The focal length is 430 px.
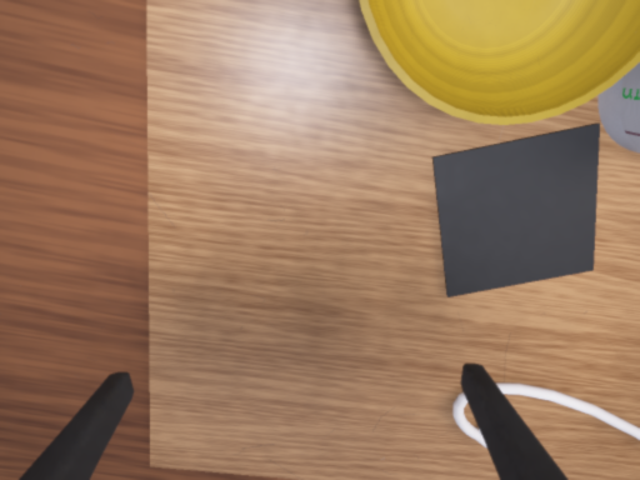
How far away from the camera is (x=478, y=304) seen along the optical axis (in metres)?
0.239

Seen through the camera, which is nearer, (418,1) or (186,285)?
(418,1)

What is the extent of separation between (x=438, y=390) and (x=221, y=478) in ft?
0.513

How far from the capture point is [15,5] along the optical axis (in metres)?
0.181

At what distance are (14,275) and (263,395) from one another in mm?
152

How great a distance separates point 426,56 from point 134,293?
7.40 inches

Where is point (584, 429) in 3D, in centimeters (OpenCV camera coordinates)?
(17.0, 12.2, 27.6)

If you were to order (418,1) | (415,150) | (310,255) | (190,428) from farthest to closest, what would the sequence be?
(190,428)
(310,255)
(415,150)
(418,1)

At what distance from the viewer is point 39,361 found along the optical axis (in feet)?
0.820

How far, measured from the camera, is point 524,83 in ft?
0.590

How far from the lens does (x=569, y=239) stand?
222mm

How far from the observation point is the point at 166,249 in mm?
223

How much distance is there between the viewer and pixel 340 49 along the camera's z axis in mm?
188

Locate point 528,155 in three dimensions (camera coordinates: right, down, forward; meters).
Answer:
(0.100, -0.040, 0.205)

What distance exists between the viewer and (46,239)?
221mm

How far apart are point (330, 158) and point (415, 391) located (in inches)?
6.01
